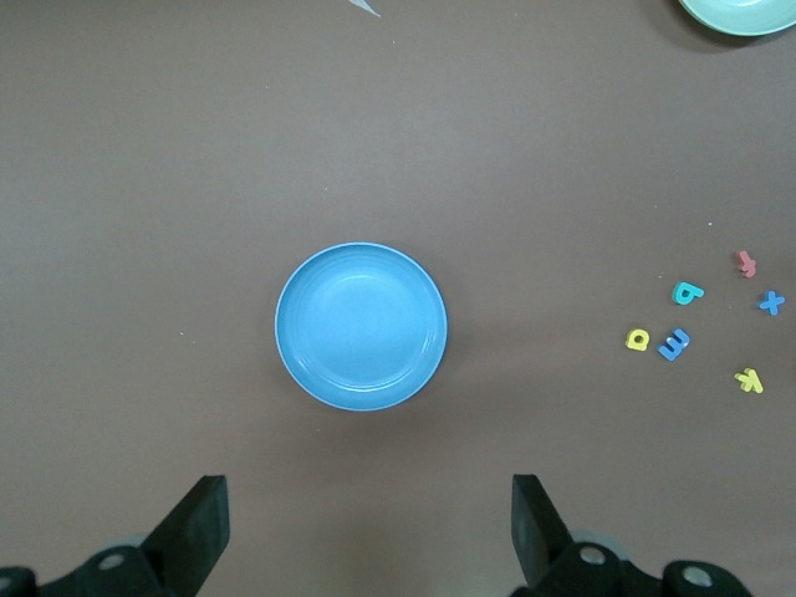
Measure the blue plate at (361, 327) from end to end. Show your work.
Physical size ≈ 19.8 cm
Edge pixels: (275, 327), (447, 327)
Size in the image = 447 - 275 = 172 px
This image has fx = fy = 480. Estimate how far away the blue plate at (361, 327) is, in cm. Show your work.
Depth = focal length * physical size / size in the image = 480 * 19.8 / 172 = 55.3 cm
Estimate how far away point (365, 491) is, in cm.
61.0
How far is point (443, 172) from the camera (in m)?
0.552
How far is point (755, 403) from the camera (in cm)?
59.7
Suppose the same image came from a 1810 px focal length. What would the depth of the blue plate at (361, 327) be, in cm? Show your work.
Depth = focal length * physical size / size in the image = 1810 * 19.8 / 172 = 208.4 cm
